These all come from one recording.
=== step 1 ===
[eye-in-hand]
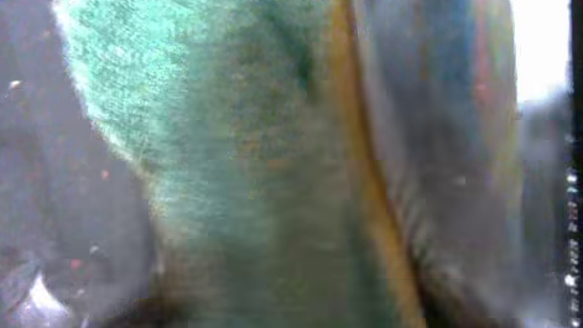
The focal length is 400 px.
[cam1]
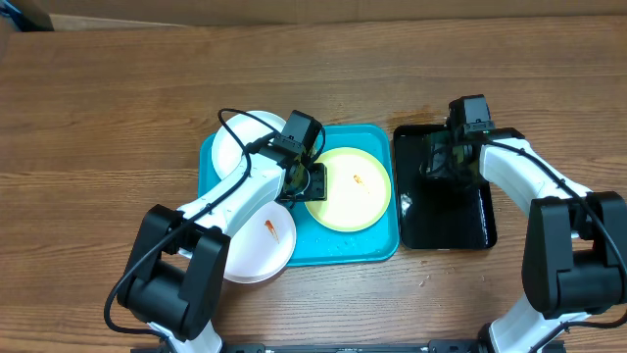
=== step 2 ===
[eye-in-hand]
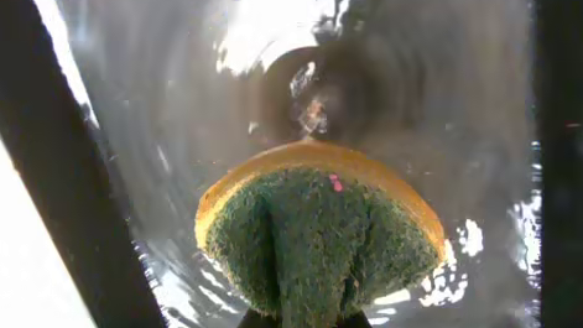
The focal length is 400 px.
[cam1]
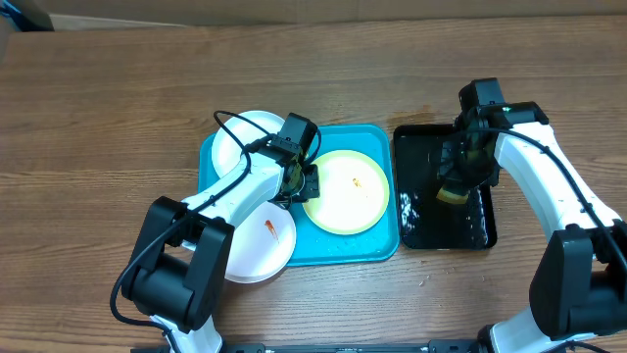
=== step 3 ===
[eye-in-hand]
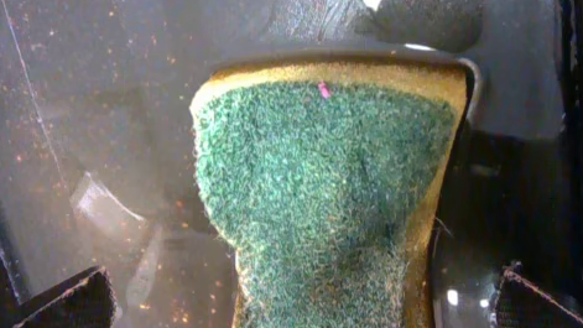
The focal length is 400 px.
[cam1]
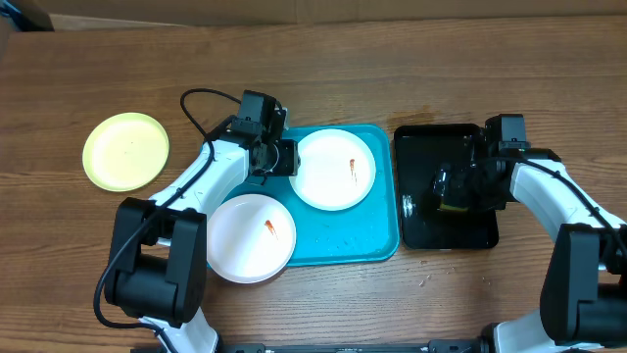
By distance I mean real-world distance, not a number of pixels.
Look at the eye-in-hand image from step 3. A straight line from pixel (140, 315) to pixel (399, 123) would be 0.10 m long.
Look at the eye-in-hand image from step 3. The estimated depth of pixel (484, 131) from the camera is 0.09 m.
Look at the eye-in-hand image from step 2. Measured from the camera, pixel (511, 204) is 0.16 m away.
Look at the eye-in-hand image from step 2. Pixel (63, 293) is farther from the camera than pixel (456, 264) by 0.04 m.
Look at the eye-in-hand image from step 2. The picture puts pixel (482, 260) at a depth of 0.17 m.
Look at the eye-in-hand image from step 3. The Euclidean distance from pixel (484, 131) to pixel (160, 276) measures 0.10 m.
